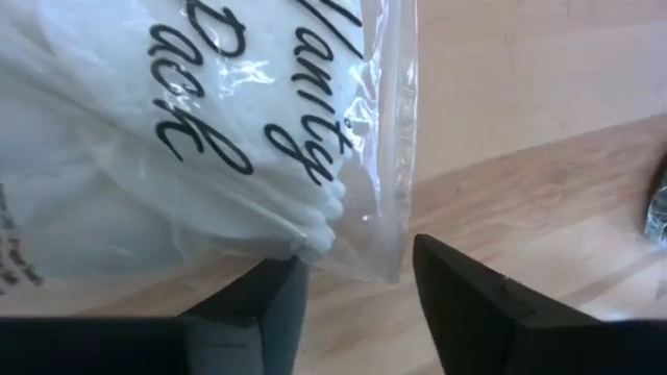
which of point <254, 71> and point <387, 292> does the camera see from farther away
point <387, 292>
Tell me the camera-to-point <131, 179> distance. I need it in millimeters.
75 mm
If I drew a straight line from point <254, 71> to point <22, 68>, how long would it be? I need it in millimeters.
43 mm
